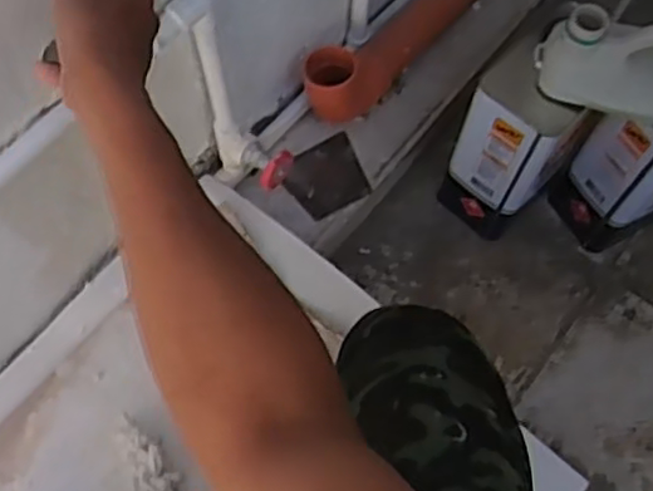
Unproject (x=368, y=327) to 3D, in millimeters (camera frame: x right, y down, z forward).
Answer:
(37, 72, 680)

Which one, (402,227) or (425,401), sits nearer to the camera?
(425,401)

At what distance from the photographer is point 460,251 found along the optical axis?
1.01 m

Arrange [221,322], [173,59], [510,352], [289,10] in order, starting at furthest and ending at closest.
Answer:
[510,352] > [289,10] > [173,59] > [221,322]

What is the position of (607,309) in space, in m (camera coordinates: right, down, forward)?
(0.357, 0.082, 0.988)

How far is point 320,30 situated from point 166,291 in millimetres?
594

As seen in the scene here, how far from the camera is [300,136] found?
0.99 m

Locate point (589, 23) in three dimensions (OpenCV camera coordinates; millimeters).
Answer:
(256, -216, 770)

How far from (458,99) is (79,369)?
583 mm

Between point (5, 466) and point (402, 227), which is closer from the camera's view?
point (5, 466)

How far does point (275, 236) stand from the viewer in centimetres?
86.9

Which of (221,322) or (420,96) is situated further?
(420,96)

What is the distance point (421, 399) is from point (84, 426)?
36.5cm

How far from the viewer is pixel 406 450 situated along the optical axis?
1.860 ft

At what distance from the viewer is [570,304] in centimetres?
98.8

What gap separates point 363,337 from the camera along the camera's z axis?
674 millimetres

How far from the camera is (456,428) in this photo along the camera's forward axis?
58.7cm

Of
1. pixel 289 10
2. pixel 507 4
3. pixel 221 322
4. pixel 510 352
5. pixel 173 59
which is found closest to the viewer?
pixel 221 322

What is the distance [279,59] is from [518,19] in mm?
388

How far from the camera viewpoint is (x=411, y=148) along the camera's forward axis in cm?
100.2

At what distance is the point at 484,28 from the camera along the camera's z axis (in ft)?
3.52

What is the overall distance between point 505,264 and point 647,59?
312 mm

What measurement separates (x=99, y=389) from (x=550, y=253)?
59.6 cm
